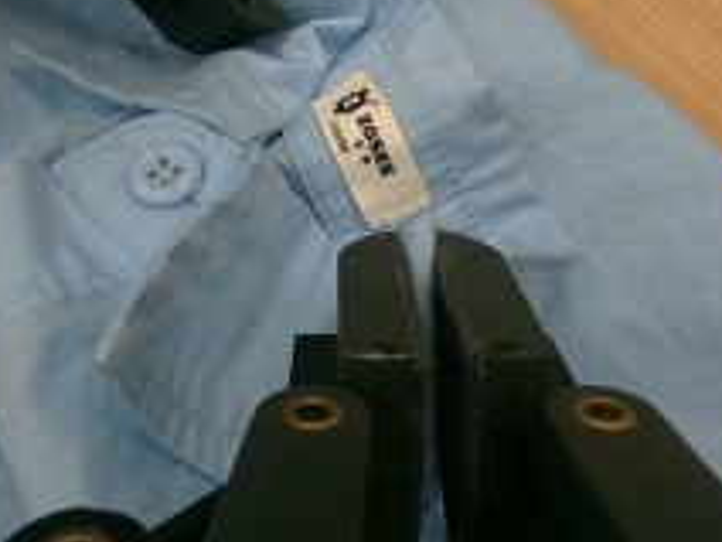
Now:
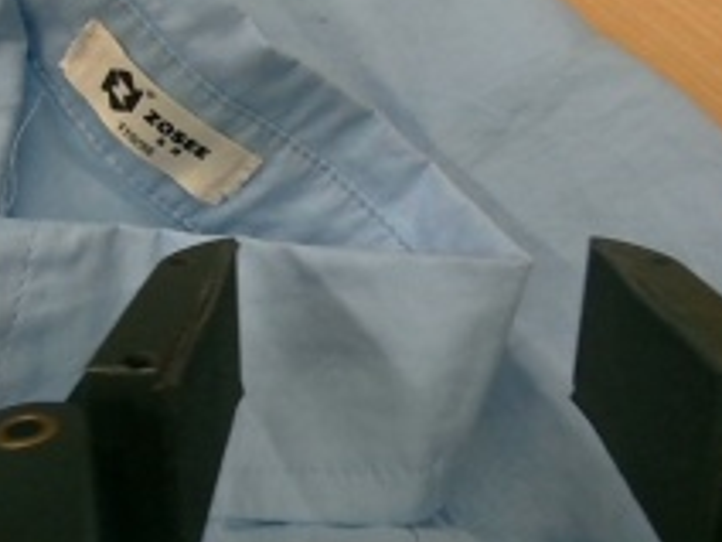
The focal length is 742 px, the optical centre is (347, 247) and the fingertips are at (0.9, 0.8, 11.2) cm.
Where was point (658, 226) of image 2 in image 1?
[668, 249]
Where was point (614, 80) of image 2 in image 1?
[621, 101]
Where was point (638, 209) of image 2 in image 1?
[647, 232]
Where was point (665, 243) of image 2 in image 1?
[675, 266]
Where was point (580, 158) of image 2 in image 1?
[589, 178]
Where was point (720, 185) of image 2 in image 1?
out of view
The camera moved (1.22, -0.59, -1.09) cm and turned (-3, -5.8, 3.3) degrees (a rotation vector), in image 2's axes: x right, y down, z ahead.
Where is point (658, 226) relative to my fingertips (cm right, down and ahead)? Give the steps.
In image 1: (668, 249)
Lens distortion: small
Without the rotation = (668, 249) rotated by (3, 5.8, -3.3) degrees = (761, 187)
Shift in x = 761 − 658 = 103 px
Pixels from centre = 761 − 347 = 414 px
Depth = (focal length × move right − pixels from centre × move ahead) / shift = (742 × 1.22 − 414 × (-1.09)) / 103 = (905.24 − (-451.26)) / 103 = 1356.5 / 103 = 13.2 cm
Right of the camera = (x − centre x) × depth / focal length = (658 − 347) × 13.2 / 742 = 5.5 cm
Down from the camera = (y − centre y) × depth / focal length = (226 − 247) × 13.2 / 742 = -0.4 cm
Offset = (right, down, depth) − fingertips = (5.5, -0.4, 13.2) − (0.9, 0.8, 11.2) = (4.6, -1.2, 2.0) cm
Between the fingers? no
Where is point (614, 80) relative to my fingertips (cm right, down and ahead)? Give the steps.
In image 1: (621, 101)
Lens distortion: small
Without the rotation = (621, 101) rotated by (3, 5.8, -3.3) degrees = (703, 34)
Shift in x = 703 − 614 = 89 px
Pixels from centre = 703 − 347 = 356 px
Depth = (focal length × move right − pixels from centre × move ahead) / shift = (742 × 1.22 − 356 × (-1.09)) / 89 = (905.24 − (-388.04)) / 89 = 1293.28 / 89 = 14.5 cm
Right of the camera = (x − centre x) × depth / focal length = (614 − 347) × 14.5 / 742 = 5.2 cm
Down from the camera = (y − centre y) × depth / focal length = (80 − 247) × 14.5 / 742 = -3.3 cm
Offset = (right, down, depth) − fingertips = (5.2, -3.3, 14.5) − (0.9, 0.8, 11.2) = (4.3, -4.1, 3.3) cm
Between the fingers? no
